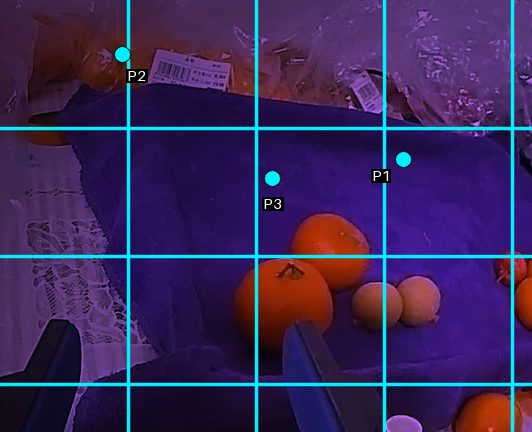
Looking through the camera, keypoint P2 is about 13.5 inches away.
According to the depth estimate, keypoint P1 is 15.5 inches from the camera.
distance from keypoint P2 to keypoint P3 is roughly 5.7 inches
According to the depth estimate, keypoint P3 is 12.7 inches from the camera.
